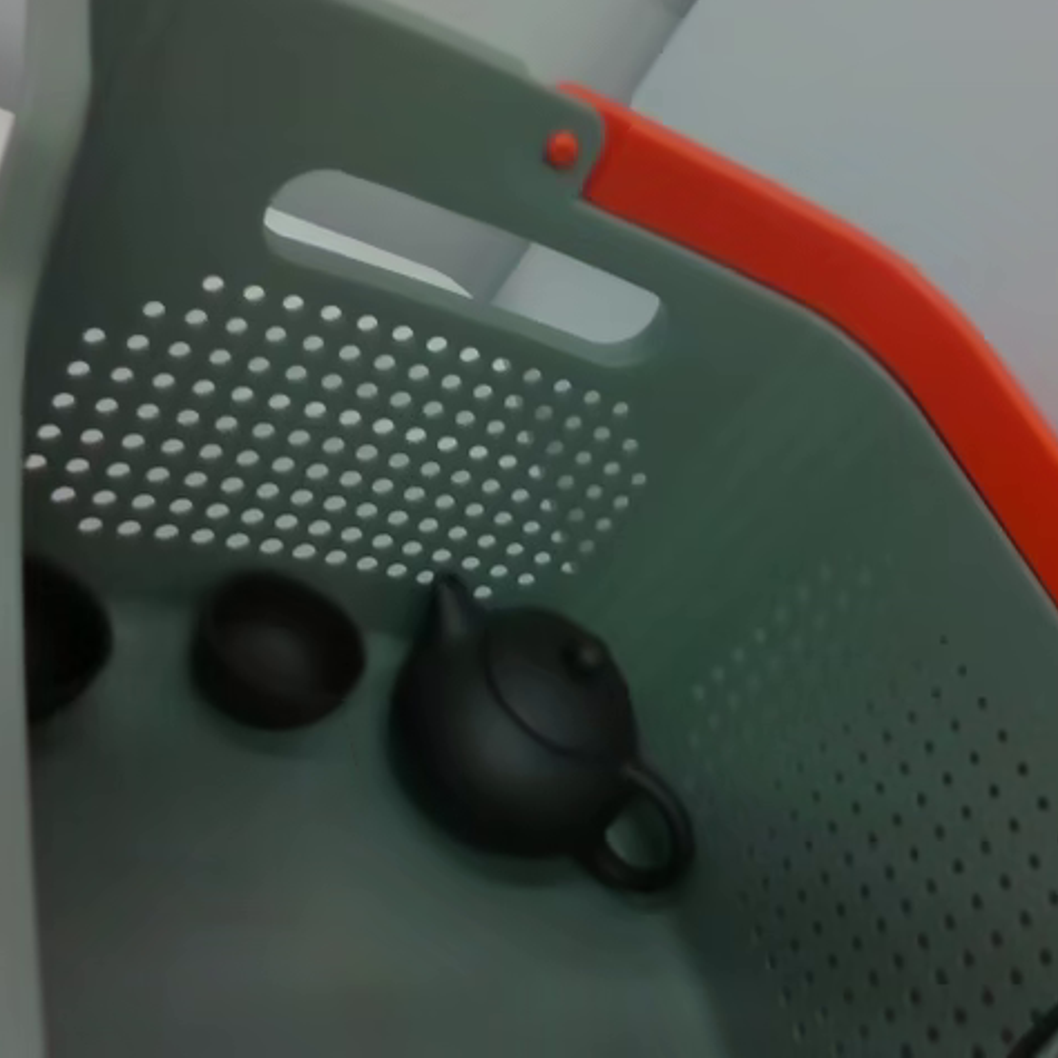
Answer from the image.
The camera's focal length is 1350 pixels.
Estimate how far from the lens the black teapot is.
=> 36.6 centimeters.
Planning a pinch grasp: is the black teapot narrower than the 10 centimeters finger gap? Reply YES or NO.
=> YES.
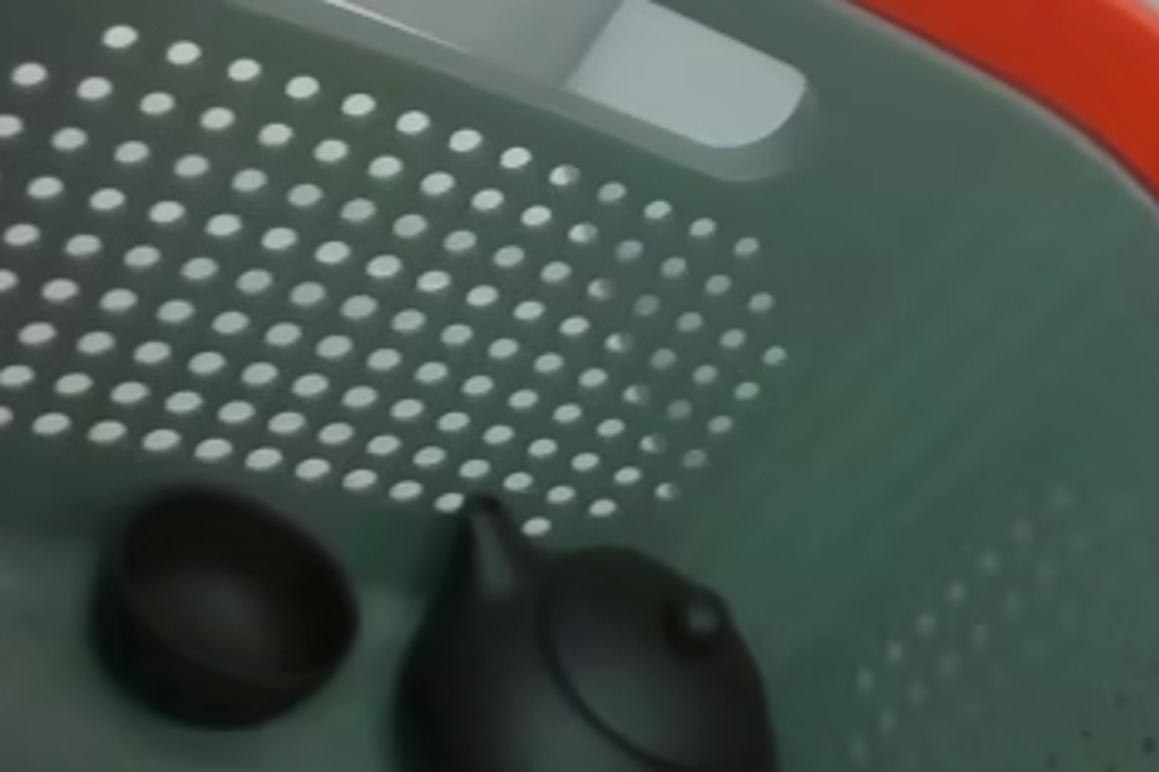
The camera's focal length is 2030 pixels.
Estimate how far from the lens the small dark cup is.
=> 36.5 centimeters.
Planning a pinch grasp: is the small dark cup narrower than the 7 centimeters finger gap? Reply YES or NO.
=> YES.
